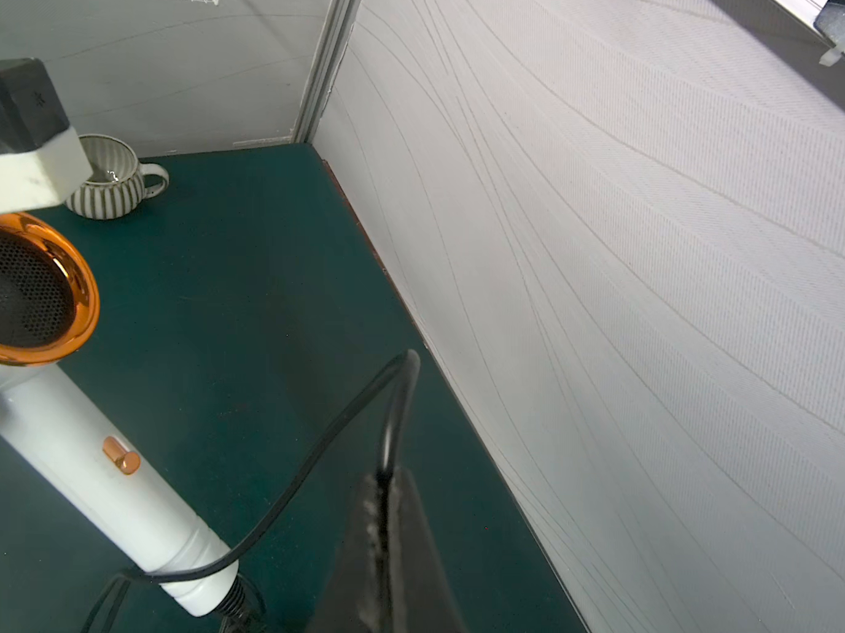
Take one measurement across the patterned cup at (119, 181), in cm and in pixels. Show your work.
Real size ≈ 10.0 cm
Opposite edges: (111, 218), (127, 145)
Size in pixels = sqrt((127 - 111)^2 + (218 - 145)^2) = 75 px
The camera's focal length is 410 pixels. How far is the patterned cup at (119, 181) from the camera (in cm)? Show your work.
Depth = focal length * real size / size in pixels = 410 * 10.0 / 75 = 54.7 cm
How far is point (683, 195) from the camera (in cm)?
40.0
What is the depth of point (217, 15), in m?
0.602
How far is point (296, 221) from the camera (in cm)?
74.8
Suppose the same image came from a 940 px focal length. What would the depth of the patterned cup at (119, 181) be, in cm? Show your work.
Depth = focal length * real size / size in pixels = 940 * 10.0 / 75 = 125.3 cm
